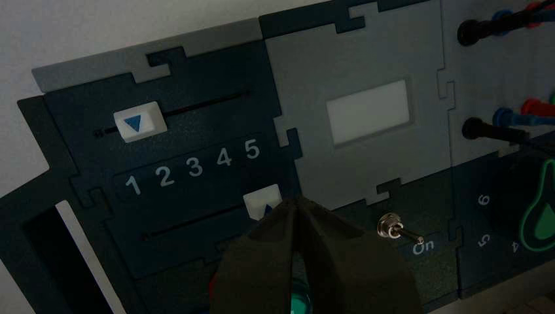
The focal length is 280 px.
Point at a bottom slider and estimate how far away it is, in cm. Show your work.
Location: (262, 199)
Edges: (247, 209), (282, 196)
Size in pixels = sqrt((282 - 247)**2 + (209 - 196)**2) = 37 px
True size ~ 1.9 cm
Distance = focal length * true size / size in pixels = 280 * 1.9 / 37 = 14.4 cm
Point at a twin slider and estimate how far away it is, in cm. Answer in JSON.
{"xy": [138, 122], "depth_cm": 11.6}
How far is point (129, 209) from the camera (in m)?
0.138
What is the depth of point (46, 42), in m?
0.116
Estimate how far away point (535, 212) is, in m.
0.177
